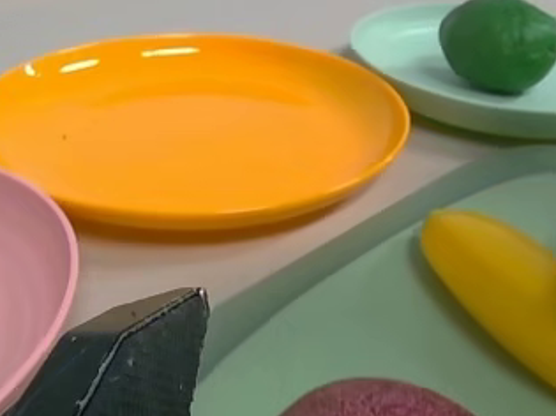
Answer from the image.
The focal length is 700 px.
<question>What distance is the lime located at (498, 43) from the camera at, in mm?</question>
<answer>393 mm</answer>
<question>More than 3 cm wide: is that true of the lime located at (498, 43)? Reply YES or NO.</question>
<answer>YES</answer>
